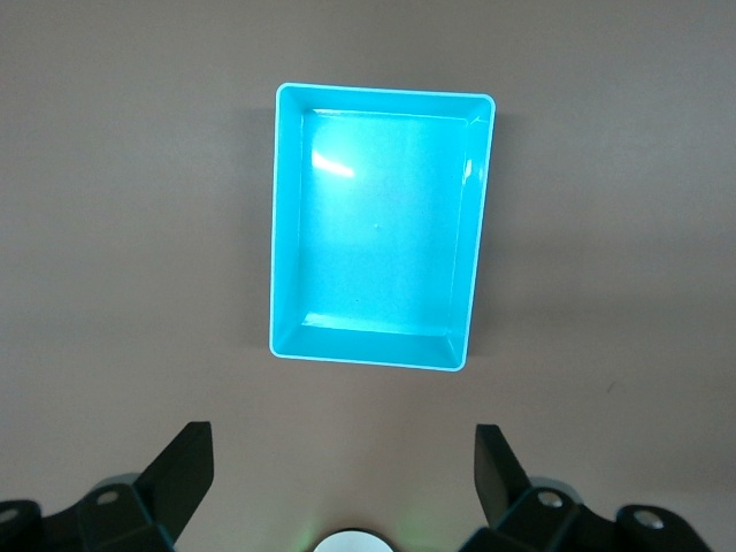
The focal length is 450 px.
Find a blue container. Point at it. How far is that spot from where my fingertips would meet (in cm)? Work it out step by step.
Where the fingertips would meet: pixel (343, 449), depth ≈ 16.4 cm
Blue container: pixel (382, 169), depth ≈ 60.2 cm
Ahead = object depth − fingertip depth = 60.2 − 16.4 = 43.8 cm
Right of the fingertips ≈ 2.5 cm
Down from the fingertips ≈ -21.2 cm
Distance = √(ahead² + right² + down²) = √(43.8² + 2.5² + (-21.2)²) = 48.7 cm
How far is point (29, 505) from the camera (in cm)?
11.0
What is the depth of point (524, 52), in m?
0.56
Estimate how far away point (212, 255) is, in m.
0.63
